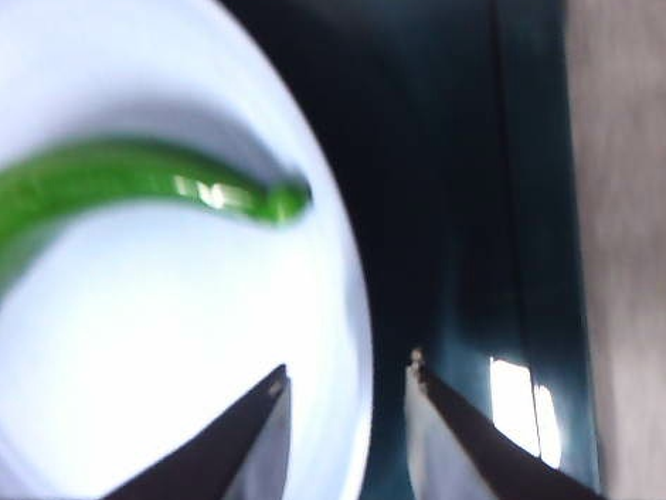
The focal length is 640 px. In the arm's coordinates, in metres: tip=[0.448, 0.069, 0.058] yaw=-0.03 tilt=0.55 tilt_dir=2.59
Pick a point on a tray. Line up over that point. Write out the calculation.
Tray: pixel (509, 204)
Spot straight below the gripper: (383, 392)
Gap right in the picture ~ 0.020 m
Gap up in the picture ~ 0.040 m
Picture right, in the arm's axes = (cos(yaw), sin(yaw)) = (cos(-0.03), sin(-0.03)) = (1.000, -0.030)
Picture up, in the arm's axes = (-sin(yaw), cos(yaw)) = (0.030, 1.000)
Move = gap right * picture right + gap up * picture up = 0.020 * (1.000, -0.030) + 0.040 * (0.030, 1.000) = (0.021, 0.039) m
New position = tip + move = (0.448, 0.069) + (0.021, 0.039) = (0.469, 0.108) m
Length of the move = sqrt(0.021**2 + 0.039**2) = 0.044 m
Lined up before the move (within 0.02 m)? 0.044 >= 0.02, so no
